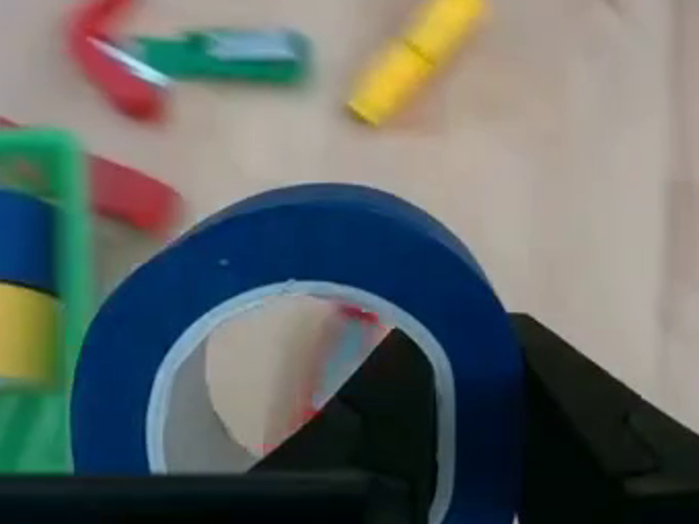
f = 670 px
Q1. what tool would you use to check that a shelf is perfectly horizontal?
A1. a spirit level

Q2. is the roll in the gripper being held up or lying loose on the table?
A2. it's being held up by the gripper, close to the camera.

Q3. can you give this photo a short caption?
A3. gripper holding a roll over a table

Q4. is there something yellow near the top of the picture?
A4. yes, there's a yellow object lying up there.

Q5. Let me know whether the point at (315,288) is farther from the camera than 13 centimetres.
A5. Nope

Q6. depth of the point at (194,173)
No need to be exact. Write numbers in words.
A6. Twenty-six centimetres

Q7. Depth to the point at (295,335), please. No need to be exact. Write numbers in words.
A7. Twenty-five centimetres

